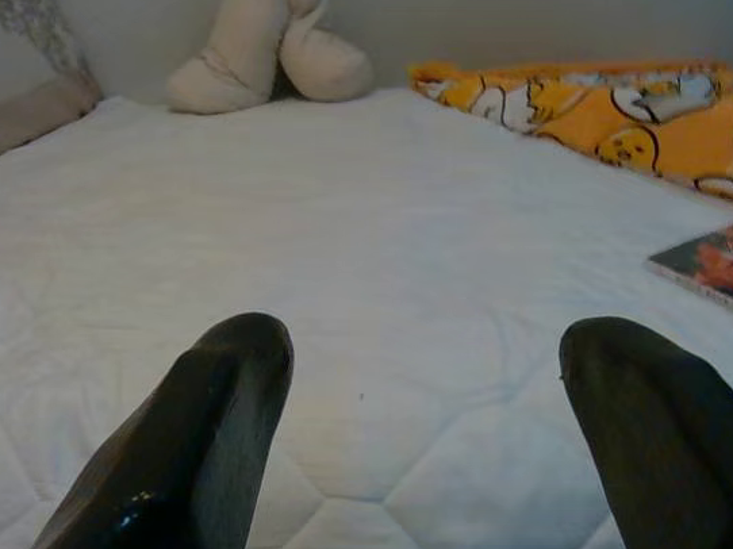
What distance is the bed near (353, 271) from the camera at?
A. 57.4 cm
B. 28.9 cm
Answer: A.
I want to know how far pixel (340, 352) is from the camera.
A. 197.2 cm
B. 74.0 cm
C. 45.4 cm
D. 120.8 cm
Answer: C.
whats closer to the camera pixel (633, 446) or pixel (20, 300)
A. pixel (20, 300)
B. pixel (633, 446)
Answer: B.
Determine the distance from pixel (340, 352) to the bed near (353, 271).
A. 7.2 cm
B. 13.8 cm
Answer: B.
